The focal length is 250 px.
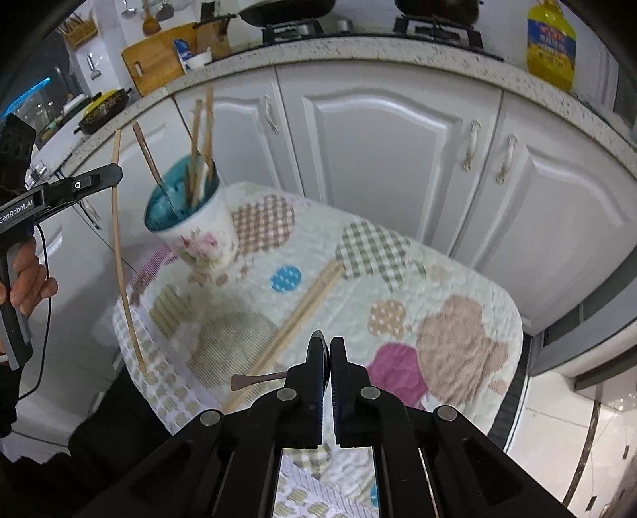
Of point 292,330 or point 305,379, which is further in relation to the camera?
point 292,330

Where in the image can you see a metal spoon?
[259,378]

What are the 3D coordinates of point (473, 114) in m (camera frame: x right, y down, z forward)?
(0.252, -0.278, 0.273)

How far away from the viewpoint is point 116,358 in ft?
2.250

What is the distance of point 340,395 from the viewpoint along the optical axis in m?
0.080

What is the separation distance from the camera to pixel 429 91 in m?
0.284

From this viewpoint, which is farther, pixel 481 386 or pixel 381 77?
pixel 381 77

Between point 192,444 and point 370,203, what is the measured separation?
60.9 cm

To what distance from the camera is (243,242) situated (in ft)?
1.191

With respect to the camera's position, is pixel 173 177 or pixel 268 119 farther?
pixel 268 119

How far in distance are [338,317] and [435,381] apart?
132mm

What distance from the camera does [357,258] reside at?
0.317 meters

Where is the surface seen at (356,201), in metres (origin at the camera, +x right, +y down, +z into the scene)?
(0.090, -0.208, 0.604)

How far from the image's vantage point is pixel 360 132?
42.7 cm

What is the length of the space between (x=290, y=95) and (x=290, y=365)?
1.704 ft

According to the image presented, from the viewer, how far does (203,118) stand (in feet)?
1.870

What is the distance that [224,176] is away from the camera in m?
0.795

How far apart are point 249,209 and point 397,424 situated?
0.406 m
